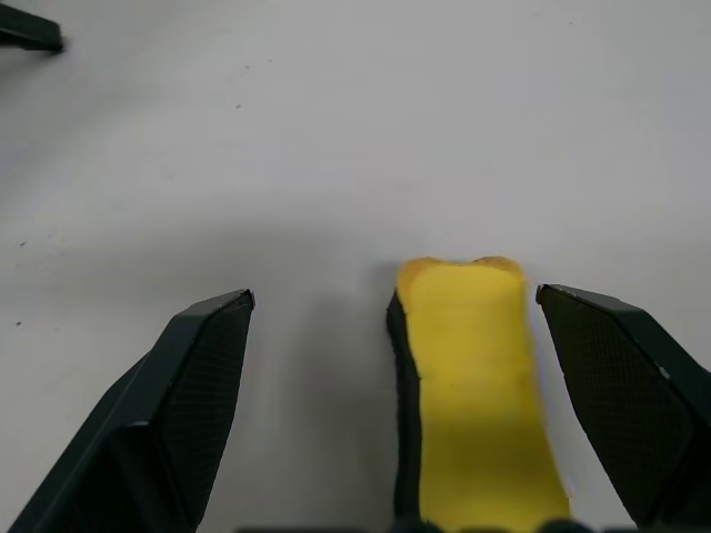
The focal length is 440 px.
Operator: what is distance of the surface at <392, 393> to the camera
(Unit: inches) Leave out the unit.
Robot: 4.9
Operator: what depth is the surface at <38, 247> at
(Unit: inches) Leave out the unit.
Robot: 5.7
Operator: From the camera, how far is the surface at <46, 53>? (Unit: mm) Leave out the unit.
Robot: 191
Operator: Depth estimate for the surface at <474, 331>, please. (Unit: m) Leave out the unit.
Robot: 0.112
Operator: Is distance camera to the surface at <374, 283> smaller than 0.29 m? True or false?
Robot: True.
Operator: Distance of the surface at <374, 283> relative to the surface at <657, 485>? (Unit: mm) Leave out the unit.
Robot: 88
